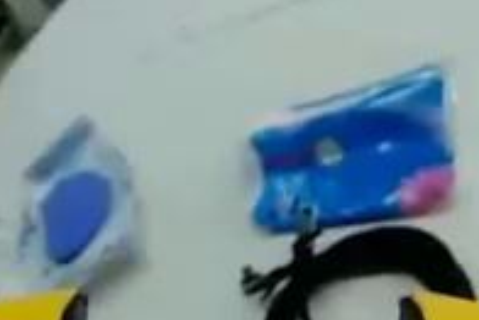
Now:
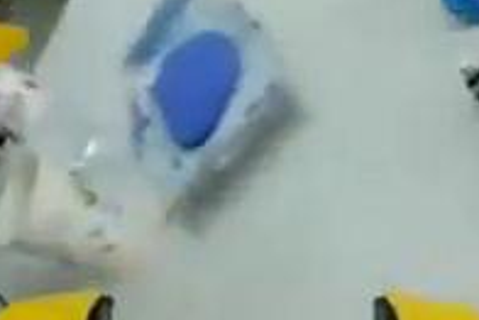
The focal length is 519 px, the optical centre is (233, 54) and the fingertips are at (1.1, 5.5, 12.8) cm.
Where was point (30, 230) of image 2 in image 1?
out of view
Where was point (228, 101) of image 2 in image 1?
[95, 234]
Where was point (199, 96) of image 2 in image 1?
[75, 223]
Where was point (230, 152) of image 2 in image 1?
[86, 277]
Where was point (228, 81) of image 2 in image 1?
[99, 219]
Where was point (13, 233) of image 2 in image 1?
out of view
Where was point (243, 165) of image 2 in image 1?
[92, 290]
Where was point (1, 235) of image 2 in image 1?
out of view
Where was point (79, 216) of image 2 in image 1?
out of view
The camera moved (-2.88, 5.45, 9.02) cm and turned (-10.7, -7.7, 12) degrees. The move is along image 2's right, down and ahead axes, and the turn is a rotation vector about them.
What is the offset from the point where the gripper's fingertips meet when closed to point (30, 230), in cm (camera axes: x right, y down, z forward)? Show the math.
Match in image 1: out of view, so can't triangulate
Depth by eye ~ 27.8 cm
Right of the camera ~ -12.0 cm
Down from the camera ~ 10.4 cm
Offset = (right, down, depth) - fingertips = (-12.0, 10.4, 27.8) - (1.1, 5.5, 12.8) = (-13.1, 4.9, 15.0) cm
Between the fingers? no
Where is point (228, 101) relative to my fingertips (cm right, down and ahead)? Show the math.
Match in image 1: (95, 234)
Lens distortion: too large to triangulate
Depth by eye ~ 32.0 cm
Right of the camera = (x - centre x) * depth / focal length = (228 - 233) * 32.0 / 519 = -0.3 cm
Down from the camera = (y - centre y) * depth / focal length = (101 - 54) * 32.0 / 519 = 2.9 cm
Offset = (right, down, depth) - fingertips = (-0.3, 2.9, 32.0) - (1.1, 5.5, 12.8) = (-1.4, -2.6, 19.2) cm
Between the fingers? no
